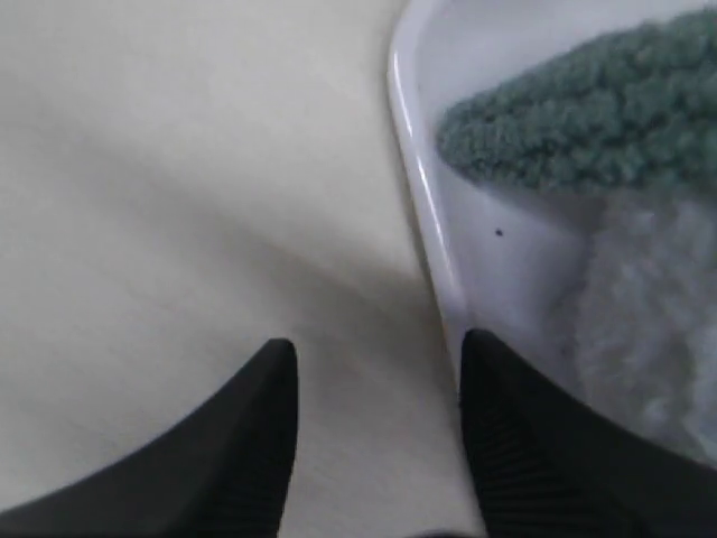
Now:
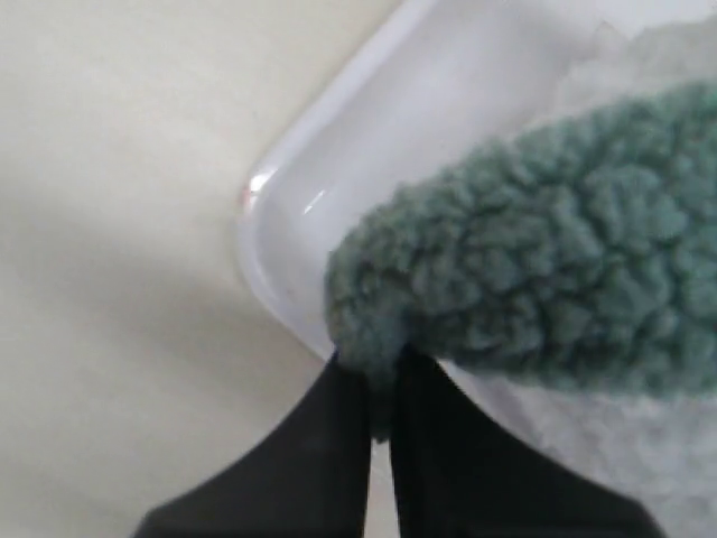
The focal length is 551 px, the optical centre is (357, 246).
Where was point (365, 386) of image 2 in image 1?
on the gripper
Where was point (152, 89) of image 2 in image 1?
out of view
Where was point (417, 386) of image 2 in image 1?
on the gripper
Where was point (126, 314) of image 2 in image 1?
out of view
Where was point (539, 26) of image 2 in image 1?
out of view
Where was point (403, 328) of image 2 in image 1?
moved
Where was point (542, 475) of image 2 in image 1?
on the gripper
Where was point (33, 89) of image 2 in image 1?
out of view
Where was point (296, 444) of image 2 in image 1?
on the gripper
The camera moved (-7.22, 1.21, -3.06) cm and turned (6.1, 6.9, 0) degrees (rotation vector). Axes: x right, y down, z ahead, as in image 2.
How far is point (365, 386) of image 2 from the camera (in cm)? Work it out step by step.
Match in image 1: it moves with the camera, so can't triangulate
Depth by eye ≈ 9.5 cm
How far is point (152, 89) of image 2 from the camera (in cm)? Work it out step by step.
Match in image 1: out of view, so can't triangulate
Depth by eye ≈ 15.8 cm
